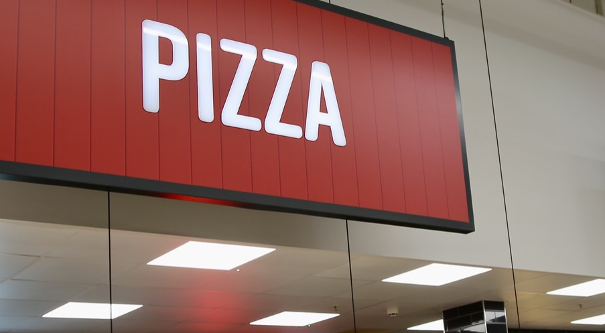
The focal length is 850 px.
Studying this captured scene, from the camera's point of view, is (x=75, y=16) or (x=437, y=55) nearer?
(x=75, y=16)

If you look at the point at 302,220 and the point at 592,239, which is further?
the point at 592,239

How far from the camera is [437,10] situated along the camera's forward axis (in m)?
6.52

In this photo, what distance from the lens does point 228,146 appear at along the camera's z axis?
4.25m

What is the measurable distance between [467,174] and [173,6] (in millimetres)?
2030

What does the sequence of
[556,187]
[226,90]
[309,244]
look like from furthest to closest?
1. [556,187]
2. [309,244]
3. [226,90]

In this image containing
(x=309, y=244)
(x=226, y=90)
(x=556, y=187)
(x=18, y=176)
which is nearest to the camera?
(x=18, y=176)

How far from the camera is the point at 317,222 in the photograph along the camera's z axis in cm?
519

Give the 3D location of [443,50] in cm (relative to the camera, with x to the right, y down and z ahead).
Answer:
(89, -72, 536)

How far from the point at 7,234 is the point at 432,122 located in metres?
2.44

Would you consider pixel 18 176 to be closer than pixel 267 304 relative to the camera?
Yes

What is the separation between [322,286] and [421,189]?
63.6 inches

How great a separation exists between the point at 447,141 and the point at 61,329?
381 centimetres

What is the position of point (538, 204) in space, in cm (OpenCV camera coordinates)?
(183, 29, 649)

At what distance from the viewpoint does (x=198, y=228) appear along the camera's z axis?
4787mm

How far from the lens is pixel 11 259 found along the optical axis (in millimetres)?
4980

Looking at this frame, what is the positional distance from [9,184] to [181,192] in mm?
896

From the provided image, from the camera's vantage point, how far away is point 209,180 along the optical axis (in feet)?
13.6

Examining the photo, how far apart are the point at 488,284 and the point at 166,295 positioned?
2.47 metres

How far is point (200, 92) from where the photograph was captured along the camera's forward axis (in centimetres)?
427

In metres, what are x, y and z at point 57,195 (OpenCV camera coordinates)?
(-1.21, 0.16, 4.42)

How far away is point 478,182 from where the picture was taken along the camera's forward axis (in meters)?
6.13

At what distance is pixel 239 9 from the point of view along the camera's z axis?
456 centimetres
